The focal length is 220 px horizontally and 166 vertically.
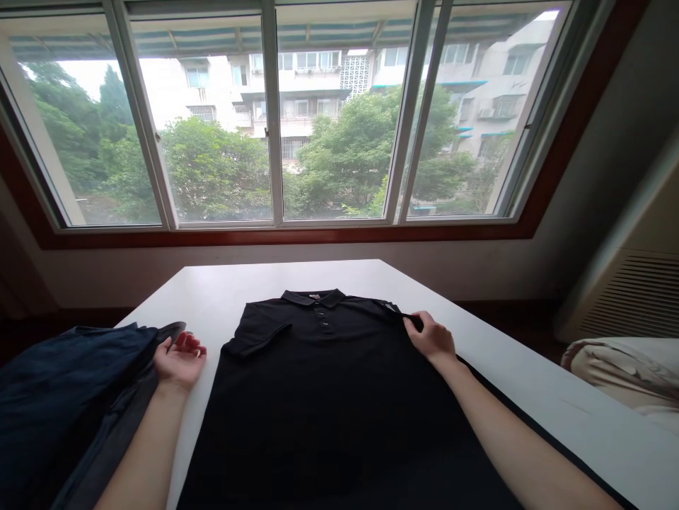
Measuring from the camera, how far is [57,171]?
1.018m

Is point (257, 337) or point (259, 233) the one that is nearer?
point (257, 337)

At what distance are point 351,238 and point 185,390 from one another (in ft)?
4.710

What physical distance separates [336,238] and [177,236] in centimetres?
107.8

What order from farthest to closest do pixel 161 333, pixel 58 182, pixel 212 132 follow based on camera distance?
1. pixel 212 132
2. pixel 58 182
3. pixel 161 333

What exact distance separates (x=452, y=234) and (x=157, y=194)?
2.022m

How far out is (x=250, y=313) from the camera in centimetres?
55.2

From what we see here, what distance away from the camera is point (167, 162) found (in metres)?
5.141

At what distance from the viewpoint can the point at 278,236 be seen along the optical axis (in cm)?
142.9

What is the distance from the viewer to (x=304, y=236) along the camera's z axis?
1482 millimetres

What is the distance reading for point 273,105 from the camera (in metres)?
1.067

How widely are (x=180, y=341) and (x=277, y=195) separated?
113.3cm

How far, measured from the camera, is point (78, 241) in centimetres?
114.3

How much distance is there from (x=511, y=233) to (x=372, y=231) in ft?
3.310

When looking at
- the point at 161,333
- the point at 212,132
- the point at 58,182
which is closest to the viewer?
the point at 161,333

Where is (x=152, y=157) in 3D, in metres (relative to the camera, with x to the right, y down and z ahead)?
(-1.045, -0.741, 1.013)

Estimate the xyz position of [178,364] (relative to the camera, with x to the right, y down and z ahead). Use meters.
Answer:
(-0.277, 0.258, 0.329)

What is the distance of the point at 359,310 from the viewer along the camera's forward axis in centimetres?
62.2

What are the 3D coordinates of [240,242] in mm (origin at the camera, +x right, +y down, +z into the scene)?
(-675, -119, 1404)

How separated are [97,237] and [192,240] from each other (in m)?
0.709

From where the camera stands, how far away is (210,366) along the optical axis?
369mm

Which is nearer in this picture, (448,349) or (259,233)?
(448,349)
